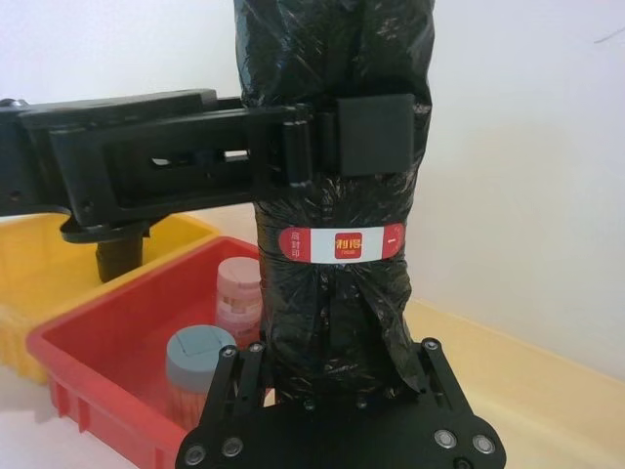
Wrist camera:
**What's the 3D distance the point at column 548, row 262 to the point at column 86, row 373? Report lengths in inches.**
16.3 inches

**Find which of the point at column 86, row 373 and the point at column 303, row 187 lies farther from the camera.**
the point at column 86, row 373

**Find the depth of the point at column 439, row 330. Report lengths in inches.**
15.2 inches

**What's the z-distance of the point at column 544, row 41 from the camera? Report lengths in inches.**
12.8 inches

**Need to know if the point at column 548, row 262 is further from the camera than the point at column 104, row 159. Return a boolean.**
true

